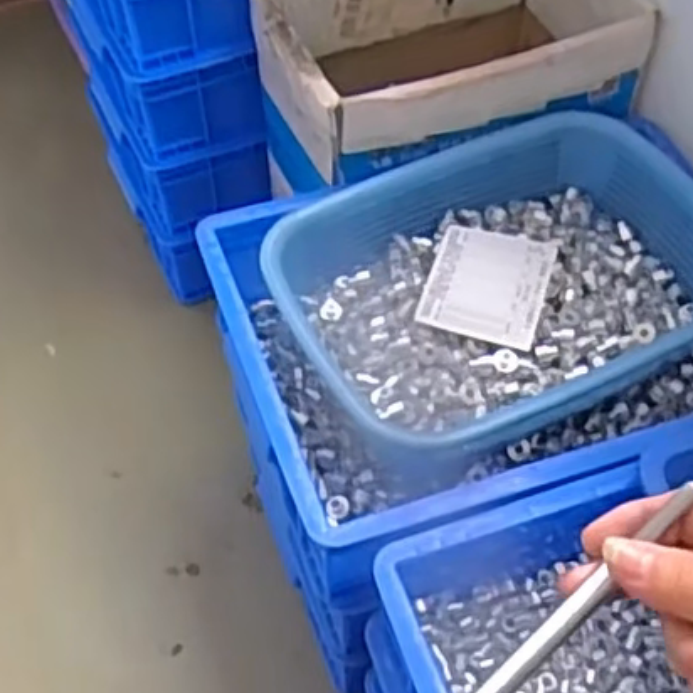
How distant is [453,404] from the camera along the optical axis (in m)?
0.705

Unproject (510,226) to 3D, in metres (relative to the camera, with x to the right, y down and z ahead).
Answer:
(0.139, -0.101, 0.836)

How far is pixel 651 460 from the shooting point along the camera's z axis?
0.622 m

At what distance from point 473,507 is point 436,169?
1.024 ft

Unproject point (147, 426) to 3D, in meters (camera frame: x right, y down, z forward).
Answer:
(-0.213, 0.085, 1.049)

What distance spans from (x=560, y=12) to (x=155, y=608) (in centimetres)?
67.8

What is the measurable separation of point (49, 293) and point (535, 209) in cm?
59.5

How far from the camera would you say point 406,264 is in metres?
0.803

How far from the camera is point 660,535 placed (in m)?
0.385

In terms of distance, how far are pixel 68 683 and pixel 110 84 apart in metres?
0.575

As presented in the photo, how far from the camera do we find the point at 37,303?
1.143 meters

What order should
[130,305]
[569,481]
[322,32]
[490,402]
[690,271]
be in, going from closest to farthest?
[569,481]
[490,402]
[690,271]
[322,32]
[130,305]

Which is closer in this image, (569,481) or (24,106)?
(569,481)

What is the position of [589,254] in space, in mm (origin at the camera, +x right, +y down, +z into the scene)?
(200, -75, 812)

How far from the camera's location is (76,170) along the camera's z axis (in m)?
1.291

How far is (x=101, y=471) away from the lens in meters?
1.013

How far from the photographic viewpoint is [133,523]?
3.190 ft

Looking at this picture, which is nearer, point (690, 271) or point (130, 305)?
point (690, 271)

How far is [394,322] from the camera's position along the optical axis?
0.761m

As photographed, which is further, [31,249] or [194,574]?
[31,249]

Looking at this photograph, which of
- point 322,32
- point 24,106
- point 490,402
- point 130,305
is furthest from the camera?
point 24,106

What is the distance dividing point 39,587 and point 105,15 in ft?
1.761

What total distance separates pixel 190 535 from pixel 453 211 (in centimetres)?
40.7
